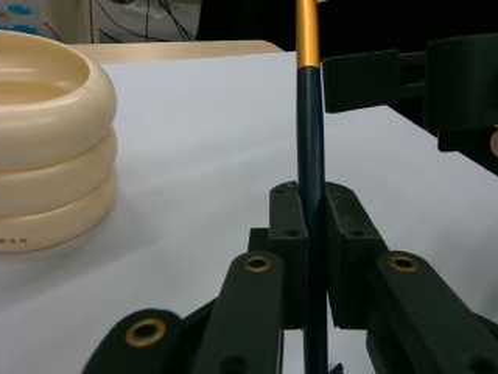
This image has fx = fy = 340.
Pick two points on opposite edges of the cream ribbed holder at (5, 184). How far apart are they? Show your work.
Real span ≈ 12.4 cm
Edges: (35, 36), (35, 248)
Apparent span = 248 − 36 = 212 px
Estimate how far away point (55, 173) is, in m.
0.17
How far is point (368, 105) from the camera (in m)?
0.16
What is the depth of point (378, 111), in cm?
53.3
